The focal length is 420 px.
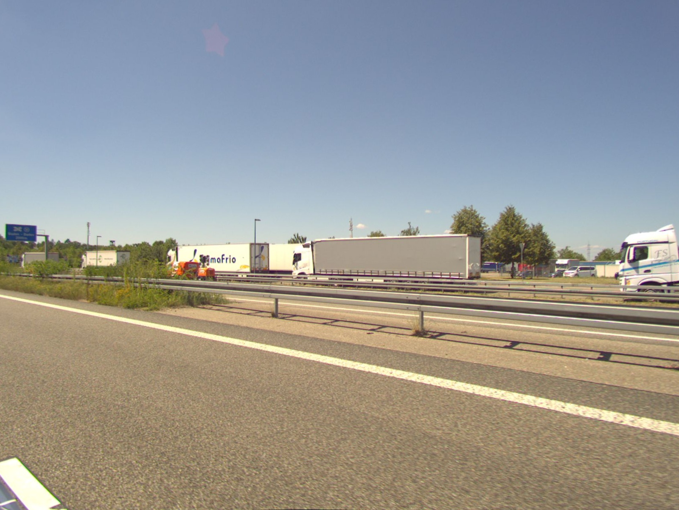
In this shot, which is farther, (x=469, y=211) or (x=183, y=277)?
(x=469, y=211)

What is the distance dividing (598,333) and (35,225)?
9108 centimetres

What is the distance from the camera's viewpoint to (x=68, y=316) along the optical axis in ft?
34.7

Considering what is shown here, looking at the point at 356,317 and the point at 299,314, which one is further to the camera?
the point at 299,314

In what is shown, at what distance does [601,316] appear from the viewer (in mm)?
6251

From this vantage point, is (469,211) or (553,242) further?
(553,242)

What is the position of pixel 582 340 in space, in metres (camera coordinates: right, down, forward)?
(4.40, 1.51, 8.05)

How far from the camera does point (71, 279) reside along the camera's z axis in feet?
59.3

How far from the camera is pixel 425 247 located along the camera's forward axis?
1235 inches

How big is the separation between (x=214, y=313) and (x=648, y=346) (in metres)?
9.35

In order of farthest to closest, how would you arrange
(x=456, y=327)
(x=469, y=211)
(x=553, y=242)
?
(x=553, y=242) > (x=469, y=211) > (x=456, y=327)

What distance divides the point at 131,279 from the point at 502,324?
11.5m

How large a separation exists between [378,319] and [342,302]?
194cm

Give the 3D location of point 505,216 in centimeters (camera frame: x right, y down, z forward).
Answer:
(1888, -424, 4995)

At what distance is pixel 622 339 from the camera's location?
808 centimetres

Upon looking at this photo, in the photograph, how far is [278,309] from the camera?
495 inches

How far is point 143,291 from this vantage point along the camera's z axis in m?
13.1

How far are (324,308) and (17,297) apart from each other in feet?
41.9

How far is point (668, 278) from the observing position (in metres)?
23.2

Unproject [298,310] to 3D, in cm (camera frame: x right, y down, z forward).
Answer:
(-121, 157, 1221)

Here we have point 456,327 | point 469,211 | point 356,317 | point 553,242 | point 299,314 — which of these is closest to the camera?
point 456,327

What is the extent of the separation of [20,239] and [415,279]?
77638 mm

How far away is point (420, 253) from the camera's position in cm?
3157
